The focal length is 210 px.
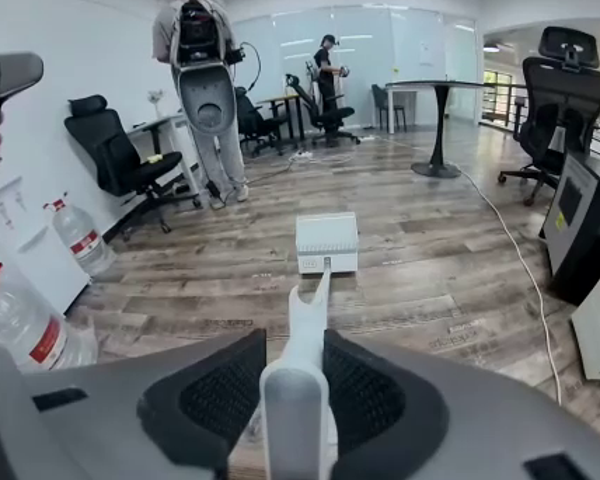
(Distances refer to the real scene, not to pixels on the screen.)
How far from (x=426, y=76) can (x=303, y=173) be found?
3786 millimetres

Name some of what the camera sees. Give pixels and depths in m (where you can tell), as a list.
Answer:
- dustpan [327,242]: 0.735 m
- backpack [195,75]: 0.963 m
- grey handle [300,425]

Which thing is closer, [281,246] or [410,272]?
[410,272]

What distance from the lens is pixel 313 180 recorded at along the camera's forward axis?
166.4 cm

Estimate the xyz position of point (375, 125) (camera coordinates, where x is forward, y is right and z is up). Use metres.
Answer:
(3.707, 1.487, 2.239)

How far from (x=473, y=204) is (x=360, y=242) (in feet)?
2.68

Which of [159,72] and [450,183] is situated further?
[159,72]

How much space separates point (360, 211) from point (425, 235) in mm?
379

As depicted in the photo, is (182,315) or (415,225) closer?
(182,315)

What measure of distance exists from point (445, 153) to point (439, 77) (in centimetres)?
284.7

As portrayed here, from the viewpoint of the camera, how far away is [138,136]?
5.063ft

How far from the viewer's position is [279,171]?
1979 millimetres

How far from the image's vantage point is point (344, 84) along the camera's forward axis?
327.9 cm

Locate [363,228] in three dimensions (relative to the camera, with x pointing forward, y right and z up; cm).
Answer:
(103.4, 32.0, 5.8)

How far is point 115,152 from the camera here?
1.16 meters

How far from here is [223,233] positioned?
1.19m

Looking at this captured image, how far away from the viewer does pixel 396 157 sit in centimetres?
193.0

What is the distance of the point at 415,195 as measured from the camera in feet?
4.06
